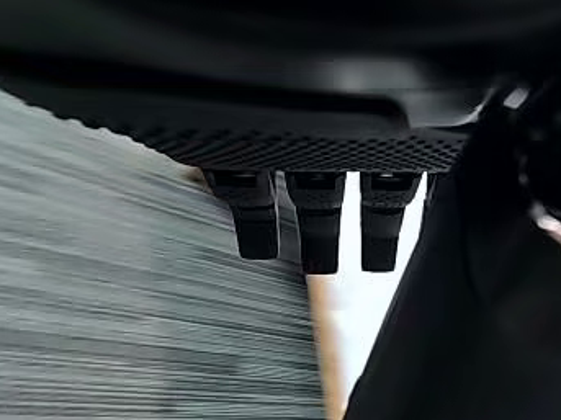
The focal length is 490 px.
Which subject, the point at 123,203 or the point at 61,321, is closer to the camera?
the point at 61,321

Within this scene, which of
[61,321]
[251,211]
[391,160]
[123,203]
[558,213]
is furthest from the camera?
[123,203]

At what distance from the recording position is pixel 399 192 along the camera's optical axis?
0.14 metres

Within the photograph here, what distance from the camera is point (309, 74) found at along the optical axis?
0.06 meters

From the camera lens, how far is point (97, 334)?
691 mm

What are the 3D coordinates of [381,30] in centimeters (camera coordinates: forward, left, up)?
(5.3, -1.1, 1.9)

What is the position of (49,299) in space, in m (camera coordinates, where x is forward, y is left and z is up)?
(0.679, 0.290, -0.118)

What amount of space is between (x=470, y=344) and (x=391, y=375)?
0.01 meters

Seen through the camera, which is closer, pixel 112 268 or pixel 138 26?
pixel 138 26

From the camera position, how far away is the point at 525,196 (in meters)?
0.05

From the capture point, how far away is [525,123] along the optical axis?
0.182 ft

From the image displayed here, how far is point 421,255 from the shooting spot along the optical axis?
6.3 centimetres

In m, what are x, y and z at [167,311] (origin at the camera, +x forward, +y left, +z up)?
(0.766, 0.167, -0.154)

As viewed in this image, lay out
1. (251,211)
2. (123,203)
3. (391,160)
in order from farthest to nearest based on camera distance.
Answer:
1. (123,203)
2. (251,211)
3. (391,160)

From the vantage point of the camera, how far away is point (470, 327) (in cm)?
5.6

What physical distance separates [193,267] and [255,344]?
0.16m

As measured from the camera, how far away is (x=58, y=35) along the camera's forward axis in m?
0.06

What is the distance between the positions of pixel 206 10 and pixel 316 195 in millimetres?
108

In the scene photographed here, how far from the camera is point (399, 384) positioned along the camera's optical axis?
0.07 meters

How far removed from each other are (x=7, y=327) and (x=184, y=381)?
0.23 metres

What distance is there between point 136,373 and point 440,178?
70.1 cm

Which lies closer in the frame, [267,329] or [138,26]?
[138,26]

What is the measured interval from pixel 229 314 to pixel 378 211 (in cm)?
70.2
